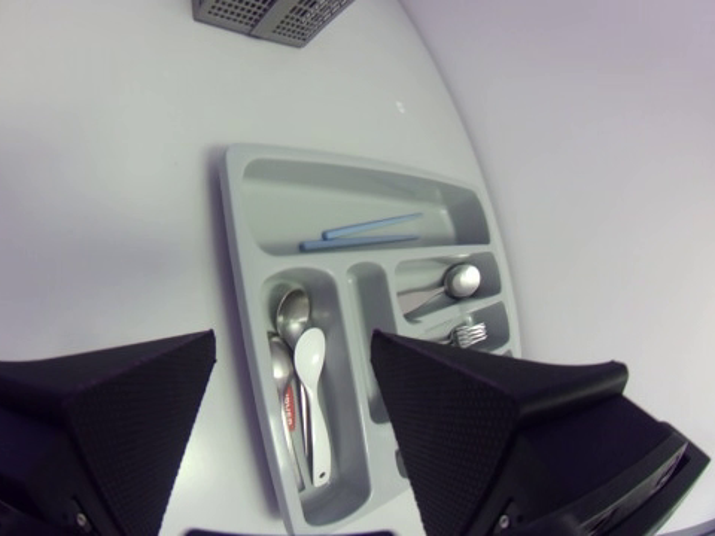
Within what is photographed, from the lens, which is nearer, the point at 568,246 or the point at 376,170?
the point at 376,170

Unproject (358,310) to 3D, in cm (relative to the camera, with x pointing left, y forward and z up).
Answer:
(-0.1, 28.1, -3.5)

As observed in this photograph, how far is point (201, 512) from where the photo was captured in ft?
0.53

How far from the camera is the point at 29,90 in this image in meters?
0.12

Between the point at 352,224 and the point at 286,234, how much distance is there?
79mm

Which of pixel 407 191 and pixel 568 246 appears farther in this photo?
pixel 568 246

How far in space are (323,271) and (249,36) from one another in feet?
0.89

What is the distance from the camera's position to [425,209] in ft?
1.41

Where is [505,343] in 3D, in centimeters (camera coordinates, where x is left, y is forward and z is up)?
(-19.5, 40.4, -9.7)

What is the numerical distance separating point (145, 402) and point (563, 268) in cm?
68.2

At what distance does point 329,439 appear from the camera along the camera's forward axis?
240 mm

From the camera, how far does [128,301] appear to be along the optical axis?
0.17 meters

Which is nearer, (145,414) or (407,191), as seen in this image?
(145,414)

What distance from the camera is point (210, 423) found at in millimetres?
185

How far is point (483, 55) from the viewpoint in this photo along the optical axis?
61.8 cm

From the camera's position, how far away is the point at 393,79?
0.49 meters
